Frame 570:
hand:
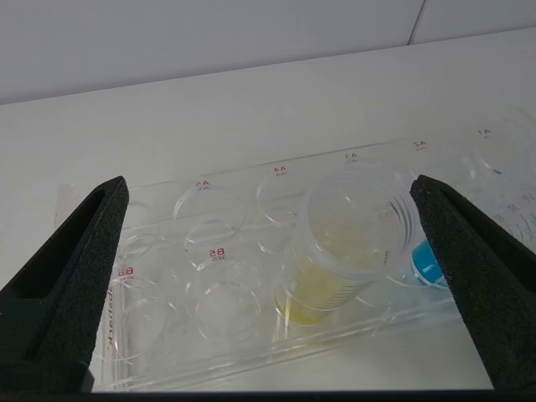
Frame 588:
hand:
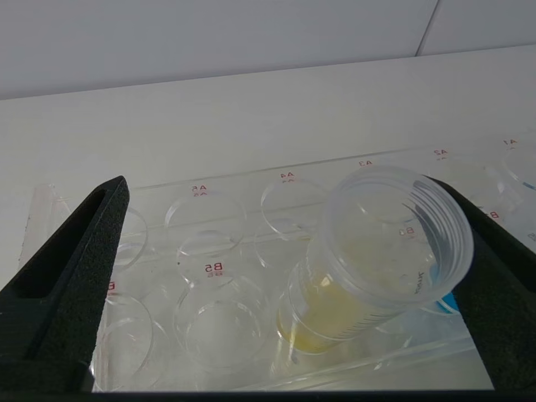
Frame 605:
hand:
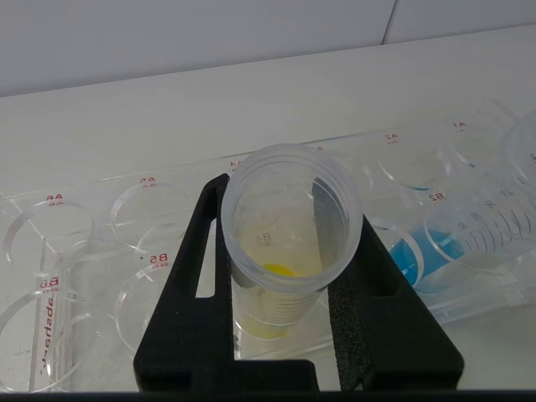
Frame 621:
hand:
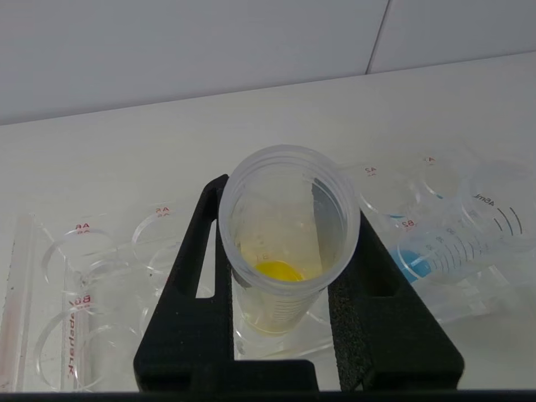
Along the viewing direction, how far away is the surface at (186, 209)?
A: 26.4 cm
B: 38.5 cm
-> A
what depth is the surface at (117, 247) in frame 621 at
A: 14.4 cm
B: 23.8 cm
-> B
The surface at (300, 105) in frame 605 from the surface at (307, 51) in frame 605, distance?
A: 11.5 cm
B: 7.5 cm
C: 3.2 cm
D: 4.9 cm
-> B
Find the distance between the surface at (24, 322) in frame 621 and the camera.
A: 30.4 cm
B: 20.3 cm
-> B
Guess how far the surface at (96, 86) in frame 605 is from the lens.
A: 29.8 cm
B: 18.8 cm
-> A
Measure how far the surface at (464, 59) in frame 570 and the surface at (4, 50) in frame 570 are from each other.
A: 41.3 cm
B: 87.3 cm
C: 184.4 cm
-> A
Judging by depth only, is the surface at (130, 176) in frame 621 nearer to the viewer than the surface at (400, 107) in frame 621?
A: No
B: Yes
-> B
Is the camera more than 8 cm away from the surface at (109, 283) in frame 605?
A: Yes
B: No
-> A
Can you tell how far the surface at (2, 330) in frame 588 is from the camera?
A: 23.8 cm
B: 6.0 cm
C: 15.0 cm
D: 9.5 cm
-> B
